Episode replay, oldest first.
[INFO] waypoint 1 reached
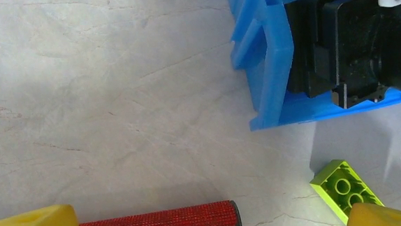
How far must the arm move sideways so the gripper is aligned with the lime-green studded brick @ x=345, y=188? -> Just about 0.113 m to the right.
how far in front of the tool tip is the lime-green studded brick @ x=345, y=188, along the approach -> Approx. 0.110 m.
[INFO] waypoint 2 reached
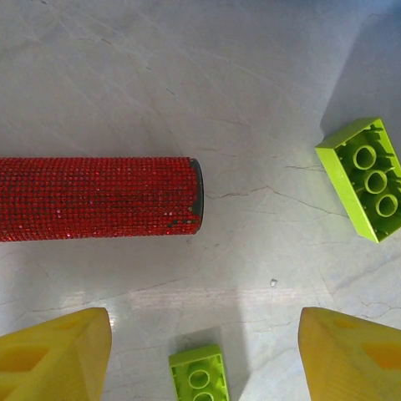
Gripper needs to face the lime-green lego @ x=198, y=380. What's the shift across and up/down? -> Correction is 0.003 m to the left and 0.111 m down.
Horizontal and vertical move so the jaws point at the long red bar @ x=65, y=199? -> 0.058 m to the left and 0.013 m up in the gripper's frame.
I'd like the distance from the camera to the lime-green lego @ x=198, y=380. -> Somewhere near 0.197 m.
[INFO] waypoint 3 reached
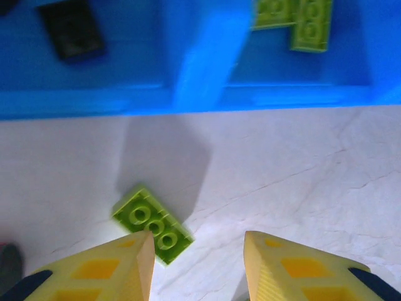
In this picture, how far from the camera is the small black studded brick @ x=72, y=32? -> 0.154 m from the camera.
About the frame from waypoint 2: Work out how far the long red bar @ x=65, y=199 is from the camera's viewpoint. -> I'd estimate 0.138 m.
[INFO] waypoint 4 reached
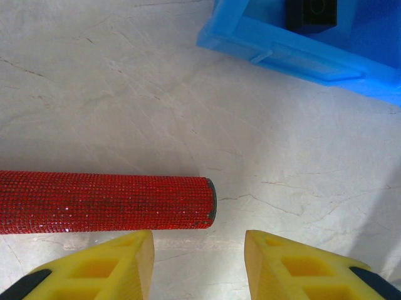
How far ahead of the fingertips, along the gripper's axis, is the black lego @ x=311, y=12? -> I'd say 0.142 m.
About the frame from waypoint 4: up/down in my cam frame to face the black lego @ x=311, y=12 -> The gripper should go up.
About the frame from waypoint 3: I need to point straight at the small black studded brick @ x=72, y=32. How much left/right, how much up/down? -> Go 0.079 m to the left and 0.072 m up.
